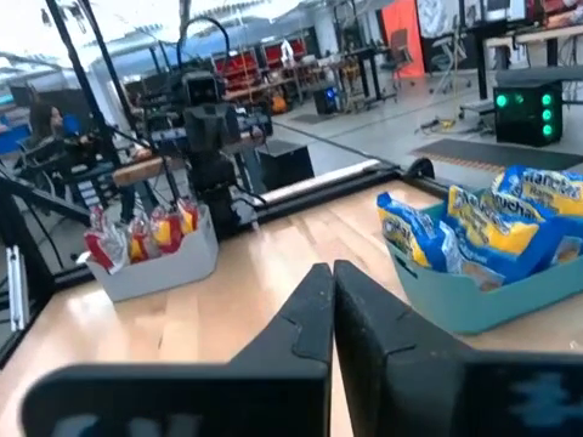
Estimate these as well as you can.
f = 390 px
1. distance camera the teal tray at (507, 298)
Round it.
It's 35 centimetres away.
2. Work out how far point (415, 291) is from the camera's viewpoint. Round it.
The depth is 40 centimetres.
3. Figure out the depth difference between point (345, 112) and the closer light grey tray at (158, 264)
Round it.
The gap is 469 centimetres.
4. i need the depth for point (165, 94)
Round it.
About 60 centimetres from the camera.
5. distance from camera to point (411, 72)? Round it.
525 centimetres, roughly.
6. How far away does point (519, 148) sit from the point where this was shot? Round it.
Roughly 299 centimetres.
